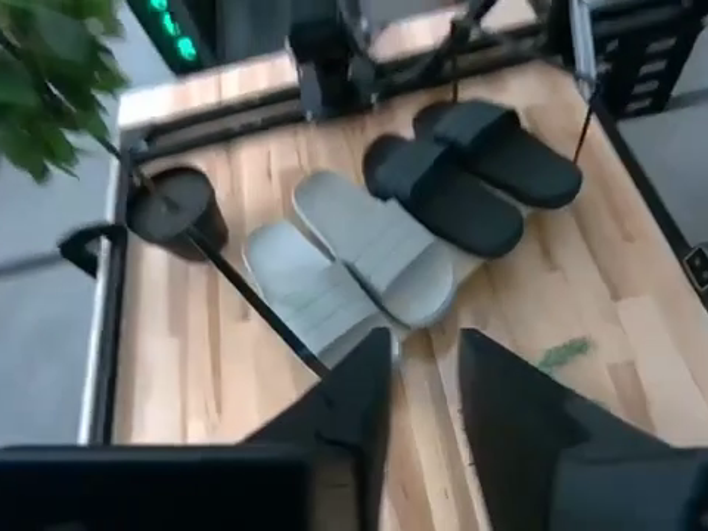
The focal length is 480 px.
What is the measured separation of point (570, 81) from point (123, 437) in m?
0.816

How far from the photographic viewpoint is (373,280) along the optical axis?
52.6 cm

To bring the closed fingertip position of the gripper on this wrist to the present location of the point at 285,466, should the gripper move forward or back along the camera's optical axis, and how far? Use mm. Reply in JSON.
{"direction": "back", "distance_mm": 74}

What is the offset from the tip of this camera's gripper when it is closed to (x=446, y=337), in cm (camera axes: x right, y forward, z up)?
(9.5, 47.0, -6.8)

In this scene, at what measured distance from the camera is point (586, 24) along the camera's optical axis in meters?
0.677

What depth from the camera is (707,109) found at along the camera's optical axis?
5.360 feet

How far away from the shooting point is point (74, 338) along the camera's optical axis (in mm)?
1797

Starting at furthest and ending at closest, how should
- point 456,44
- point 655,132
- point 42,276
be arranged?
point 42,276 > point 655,132 > point 456,44

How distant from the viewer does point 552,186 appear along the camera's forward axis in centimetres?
55.7

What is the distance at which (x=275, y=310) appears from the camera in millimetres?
527

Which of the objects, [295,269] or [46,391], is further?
[46,391]

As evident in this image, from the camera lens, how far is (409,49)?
808 millimetres

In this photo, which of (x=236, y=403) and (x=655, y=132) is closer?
(x=236, y=403)

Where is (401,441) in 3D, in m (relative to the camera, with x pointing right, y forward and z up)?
(0.055, 0.541, -0.201)

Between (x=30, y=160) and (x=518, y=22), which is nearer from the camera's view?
(x=30, y=160)

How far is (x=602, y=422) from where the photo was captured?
62 mm

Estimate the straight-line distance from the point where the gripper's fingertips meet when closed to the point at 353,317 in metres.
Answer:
0.403

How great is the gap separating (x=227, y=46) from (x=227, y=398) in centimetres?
184.0

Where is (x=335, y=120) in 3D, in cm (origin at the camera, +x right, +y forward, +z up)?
(-2.9, 79.7, 24.0)

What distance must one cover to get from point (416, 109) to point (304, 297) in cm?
41.2

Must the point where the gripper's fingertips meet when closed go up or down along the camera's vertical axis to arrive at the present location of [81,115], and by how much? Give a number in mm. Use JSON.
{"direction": "up", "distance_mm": 152}

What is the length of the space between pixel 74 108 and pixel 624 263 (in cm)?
61.5

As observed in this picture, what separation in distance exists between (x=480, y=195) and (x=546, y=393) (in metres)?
0.533

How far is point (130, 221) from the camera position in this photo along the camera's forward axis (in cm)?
65.5

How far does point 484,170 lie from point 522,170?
0.153ft

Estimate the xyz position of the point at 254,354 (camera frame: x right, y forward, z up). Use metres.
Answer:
(-0.127, 0.626, -0.115)

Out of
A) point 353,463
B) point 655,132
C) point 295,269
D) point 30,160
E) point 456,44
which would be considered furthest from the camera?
point 655,132
